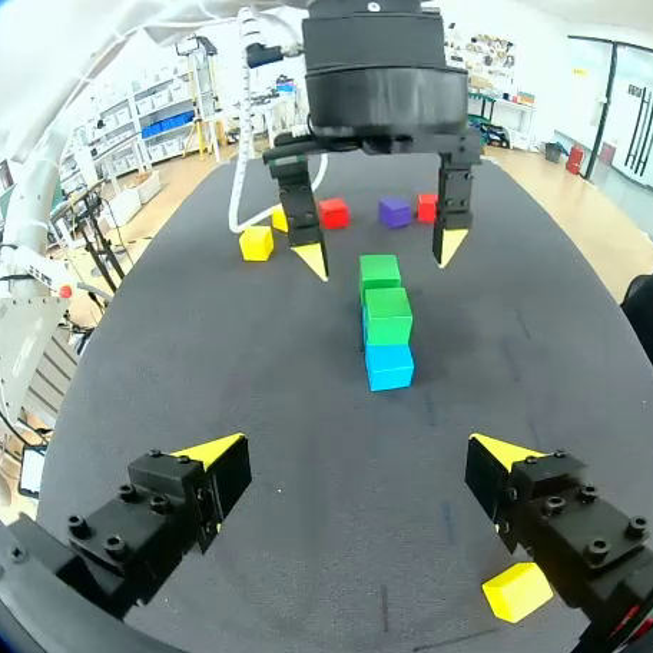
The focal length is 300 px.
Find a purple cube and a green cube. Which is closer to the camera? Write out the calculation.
Purple cube: pixel (395, 214), depth ≈ 36.4 cm
Green cube: pixel (390, 318), depth ≈ 20.1 cm
Compare the depths: 20.1 < 36.4
Answer: green cube
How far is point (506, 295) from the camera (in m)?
0.301
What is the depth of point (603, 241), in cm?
188.3
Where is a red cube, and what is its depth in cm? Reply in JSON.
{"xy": [335, 214], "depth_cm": 36.3}
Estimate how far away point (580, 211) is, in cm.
218.9
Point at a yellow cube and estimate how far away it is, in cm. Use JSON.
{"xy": [255, 242], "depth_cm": 31.7}
